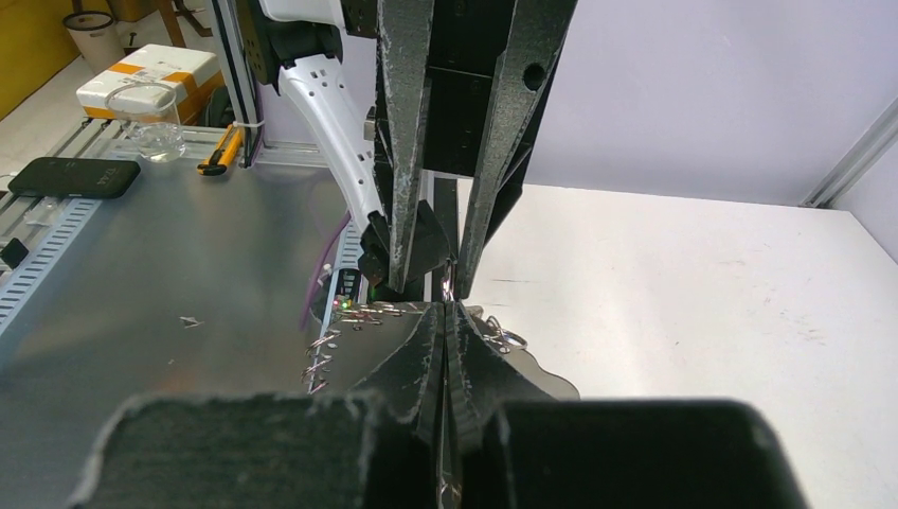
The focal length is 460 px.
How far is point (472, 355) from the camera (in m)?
0.098
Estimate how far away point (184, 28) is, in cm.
233.5
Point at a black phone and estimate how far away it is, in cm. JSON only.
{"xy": [60, 177], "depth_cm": 64.6}
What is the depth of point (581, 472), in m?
0.030
